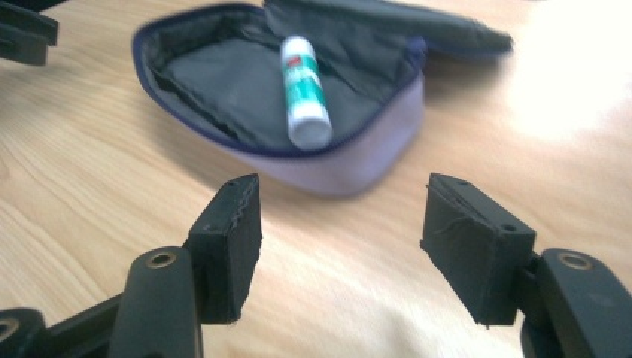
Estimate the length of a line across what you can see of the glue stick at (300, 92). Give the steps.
Actual size ~ 2.2 cm
Opposite edges: (287, 94), (323, 91)
Size in pixels = sqrt((323 - 287)**2 + (94 - 91)**2) = 36 px
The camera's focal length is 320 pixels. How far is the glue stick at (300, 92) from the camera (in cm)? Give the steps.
Depth = focal length * actual size / size in pixels = 320 * 2.2 / 36 = 19.6 cm
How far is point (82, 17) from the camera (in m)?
0.408
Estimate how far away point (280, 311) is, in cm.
14.4
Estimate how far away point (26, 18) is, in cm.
28.3
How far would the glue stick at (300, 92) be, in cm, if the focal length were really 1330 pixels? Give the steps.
Depth = focal length * actual size / size in pixels = 1330 * 2.2 / 36 = 81.3 cm
